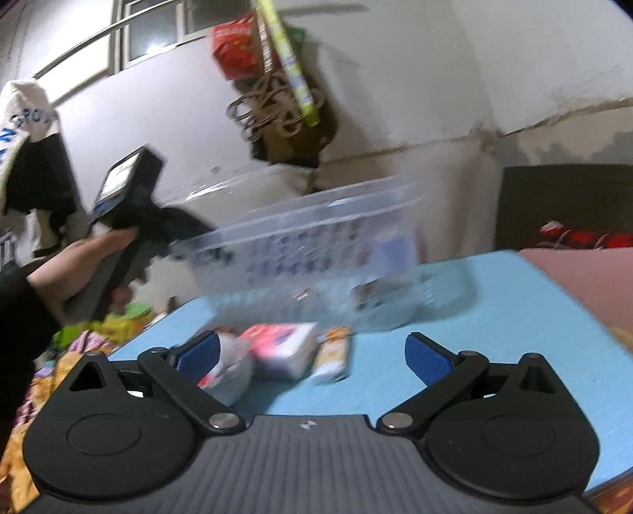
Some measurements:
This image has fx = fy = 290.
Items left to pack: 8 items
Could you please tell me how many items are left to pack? 8 items.
what is distance between the point located at (x=332, y=354) and the blue foam worktop located at (x=514, y=316)
In inches, please. 6.6 in
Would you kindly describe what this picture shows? A black gripper with blue pads faces a light blue surface holding a clear bin and a few small packaged items, while a hand at the left holds a dark handheld device in a room with pale walls.
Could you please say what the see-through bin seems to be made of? Clear plastic.
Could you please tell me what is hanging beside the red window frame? The window frame is white, not red.
